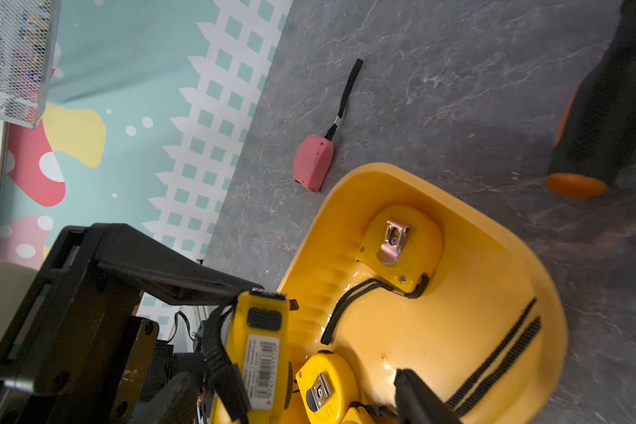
[request] Depth to the screwdriver, please. Tell me briefly.
[reply] The screwdriver is at a depth of 12.7 cm.
[request] Which way is the screwdriver from the gripper, left or right? Tell me briefly.
[reply] The side of the gripper that the screwdriver is on is the right.
